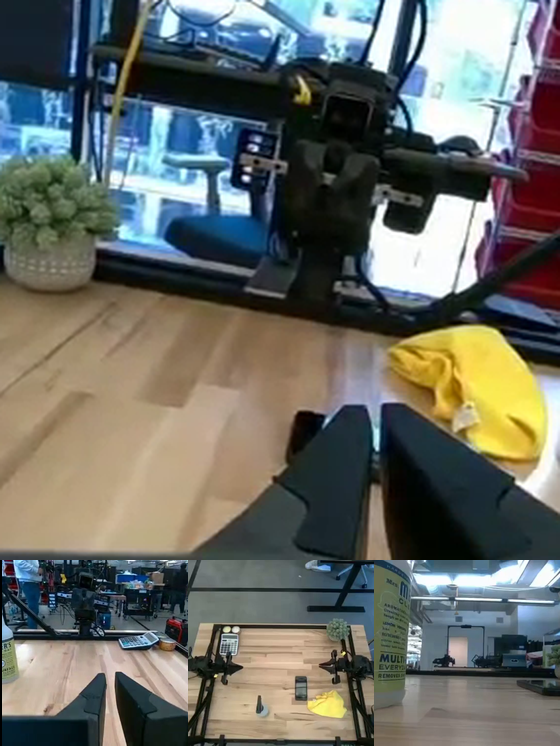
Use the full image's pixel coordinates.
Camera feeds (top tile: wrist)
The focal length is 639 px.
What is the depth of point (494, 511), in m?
0.069
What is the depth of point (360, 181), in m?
0.562
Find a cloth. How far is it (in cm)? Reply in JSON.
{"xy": [474, 384], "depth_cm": 56.8}
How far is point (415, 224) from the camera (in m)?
0.595
